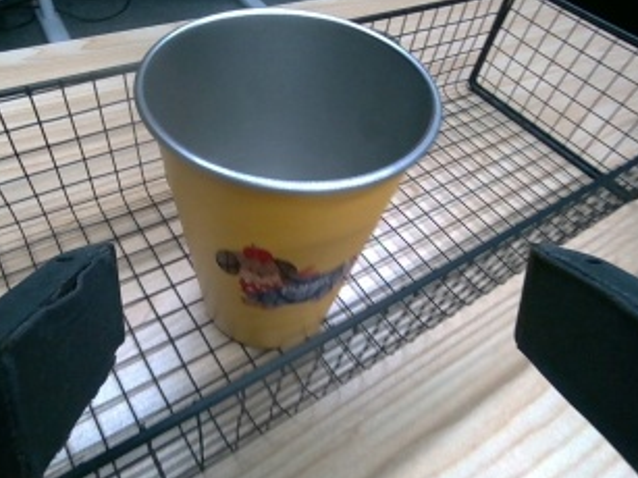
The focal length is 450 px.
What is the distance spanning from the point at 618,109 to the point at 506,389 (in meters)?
0.291

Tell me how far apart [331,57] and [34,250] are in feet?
0.532

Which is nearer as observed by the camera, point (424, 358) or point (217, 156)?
point (217, 156)

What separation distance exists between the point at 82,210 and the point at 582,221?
28.0cm

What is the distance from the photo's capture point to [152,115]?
10.9cm

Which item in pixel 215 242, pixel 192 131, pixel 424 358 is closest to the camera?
pixel 215 242

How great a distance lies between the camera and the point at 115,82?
29.5 centimetres

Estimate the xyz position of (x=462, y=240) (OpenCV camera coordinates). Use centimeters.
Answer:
(7.8, 0.0, 25.8)

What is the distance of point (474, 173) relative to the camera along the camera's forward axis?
298mm

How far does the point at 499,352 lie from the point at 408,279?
0.173ft

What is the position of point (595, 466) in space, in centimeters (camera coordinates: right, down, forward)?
(11.1, 9.2, 19.4)

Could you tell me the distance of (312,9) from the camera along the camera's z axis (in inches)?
16.14

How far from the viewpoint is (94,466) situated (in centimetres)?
8.8

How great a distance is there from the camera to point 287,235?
0.390ft

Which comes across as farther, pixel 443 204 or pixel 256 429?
pixel 443 204

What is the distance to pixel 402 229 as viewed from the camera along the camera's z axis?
25.5cm

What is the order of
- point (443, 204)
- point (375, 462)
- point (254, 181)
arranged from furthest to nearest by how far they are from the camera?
point (443, 204) > point (375, 462) > point (254, 181)

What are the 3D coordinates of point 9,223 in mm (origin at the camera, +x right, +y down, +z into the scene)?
(-156, -8, 210)

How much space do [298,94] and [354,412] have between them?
5.09 inches

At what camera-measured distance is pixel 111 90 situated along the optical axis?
0.289 m

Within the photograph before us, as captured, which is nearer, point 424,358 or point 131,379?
point 131,379

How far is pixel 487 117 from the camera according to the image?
0.344 metres

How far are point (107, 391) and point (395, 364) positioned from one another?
0.123 meters
